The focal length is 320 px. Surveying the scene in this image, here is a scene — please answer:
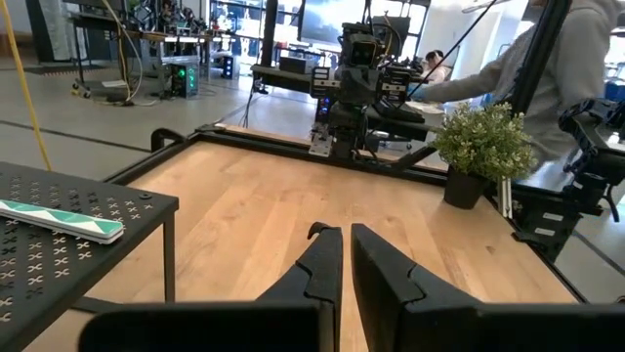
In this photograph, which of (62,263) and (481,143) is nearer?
(62,263)

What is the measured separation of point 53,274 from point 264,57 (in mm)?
1276

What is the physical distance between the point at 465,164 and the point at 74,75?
6.11 meters

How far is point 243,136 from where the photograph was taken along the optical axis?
839mm

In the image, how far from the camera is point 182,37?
456.2 cm

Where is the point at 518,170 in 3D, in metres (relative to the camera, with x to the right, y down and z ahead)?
(0.369, -0.016, 0.571)

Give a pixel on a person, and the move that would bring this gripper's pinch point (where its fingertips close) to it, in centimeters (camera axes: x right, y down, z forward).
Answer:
(576, 59), offset (69.4, -34.2, 73.1)

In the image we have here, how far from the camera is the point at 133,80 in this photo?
449.4 centimetres

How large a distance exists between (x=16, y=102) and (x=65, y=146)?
1496 millimetres

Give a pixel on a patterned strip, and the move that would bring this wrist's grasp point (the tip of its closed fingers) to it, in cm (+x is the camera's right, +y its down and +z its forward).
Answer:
[60,219], offset (-17.7, 0.7, 9.5)

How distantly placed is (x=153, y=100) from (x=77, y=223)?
4817mm

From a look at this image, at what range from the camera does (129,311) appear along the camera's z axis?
3.5 centimetres

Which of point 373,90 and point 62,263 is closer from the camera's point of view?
point 62,263

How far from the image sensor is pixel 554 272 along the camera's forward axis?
1.652 ft

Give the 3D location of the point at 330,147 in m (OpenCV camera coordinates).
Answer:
(0.040, -0.083, 0.823)

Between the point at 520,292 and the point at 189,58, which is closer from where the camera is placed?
the point at 520,292

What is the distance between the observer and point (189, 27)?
187.33 inches

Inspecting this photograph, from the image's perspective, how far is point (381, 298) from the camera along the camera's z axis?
0.234ft

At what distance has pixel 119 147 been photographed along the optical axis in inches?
110.33
